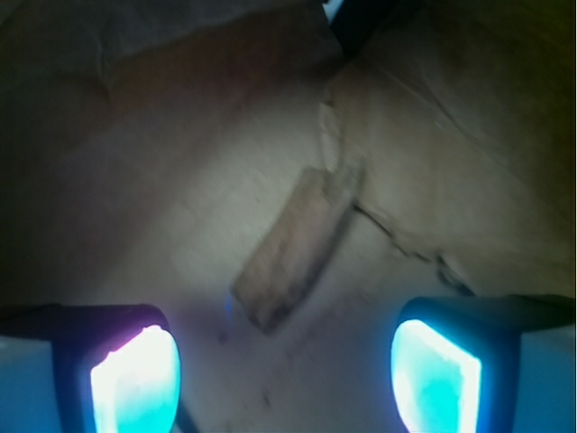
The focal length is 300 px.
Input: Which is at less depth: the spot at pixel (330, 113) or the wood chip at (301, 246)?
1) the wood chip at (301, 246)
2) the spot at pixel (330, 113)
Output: 1
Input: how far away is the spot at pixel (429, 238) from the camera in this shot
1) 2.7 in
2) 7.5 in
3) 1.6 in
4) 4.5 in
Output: 4
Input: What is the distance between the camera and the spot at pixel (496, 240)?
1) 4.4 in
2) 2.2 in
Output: 1
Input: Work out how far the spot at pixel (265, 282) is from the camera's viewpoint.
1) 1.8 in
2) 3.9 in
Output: 2
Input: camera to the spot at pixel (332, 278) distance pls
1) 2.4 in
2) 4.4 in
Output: 2
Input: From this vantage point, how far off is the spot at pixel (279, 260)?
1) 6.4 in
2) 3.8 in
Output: 2
